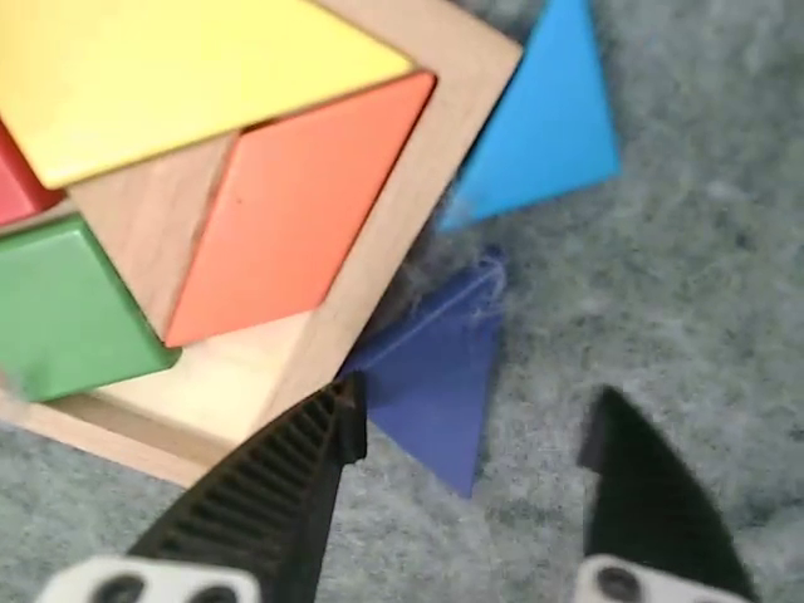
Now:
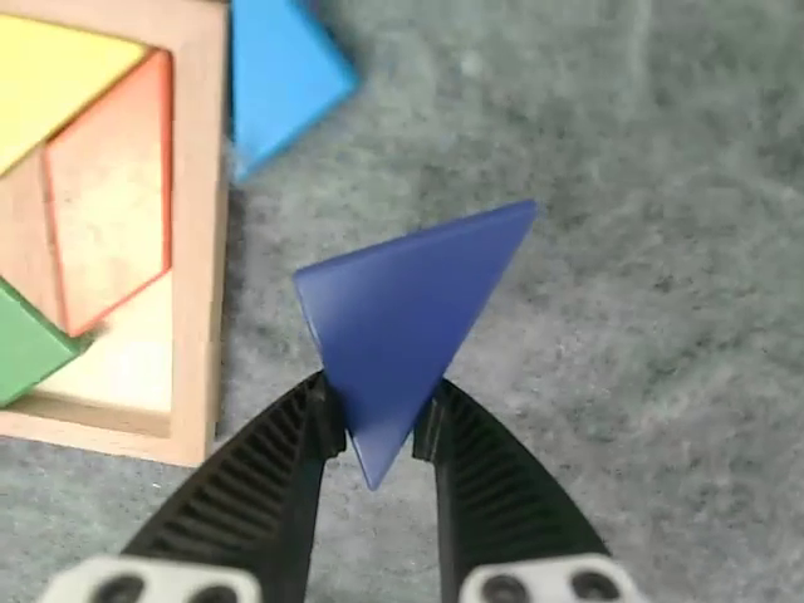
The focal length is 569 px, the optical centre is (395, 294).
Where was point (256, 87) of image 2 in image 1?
[512, 143]
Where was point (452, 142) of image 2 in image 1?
[671, 252]
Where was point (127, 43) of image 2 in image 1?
[395, 54]
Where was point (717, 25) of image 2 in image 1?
out of view
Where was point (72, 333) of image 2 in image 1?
[169, 343]
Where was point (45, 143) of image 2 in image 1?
[241, 133]
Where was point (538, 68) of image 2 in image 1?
[791, 207]
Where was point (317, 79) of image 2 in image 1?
[583, 156]
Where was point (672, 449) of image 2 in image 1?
hidden
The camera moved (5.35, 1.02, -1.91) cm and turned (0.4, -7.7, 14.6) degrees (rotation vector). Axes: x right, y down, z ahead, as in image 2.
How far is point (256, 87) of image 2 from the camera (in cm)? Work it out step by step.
In image 1: (512, 143)
Lens distortion: small
Without the rotation = (512, 143) rotated by (-0.4, 7.7, -14.6) degrees = (550, 107)
Parallax in x = 550 - 256 = 294 px
Pixels from centre = 550 - 395 = 155 px
Depth = (focal length × move right - pixels from centre × move ahead) / parallax = (569 × 5.35 - 155 × (-1.91)) / 294 = (3044.15 - (-296.05)) / 294 = 3340.2 / 294 = 11.4 cm
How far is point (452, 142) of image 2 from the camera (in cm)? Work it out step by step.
In image 1: (671, 252)
Lens distortion: small
Without the rotation = (671, 252) rotated by (-0.4, 7.7, -14.6) degrees = (750, 169)
Parallax in x = 750 - 452 = 298 px
Pixels from centre = 750 - 395 = 355 px
Depth = (focal length × move right - pixels from centre × move ahead) / parallax = (569 × 5.35 - 355 × (-1.91)) / 298 = (3044.15 - (-678.05)) / 298 = 3722.2 / 298 = 12.5 cm
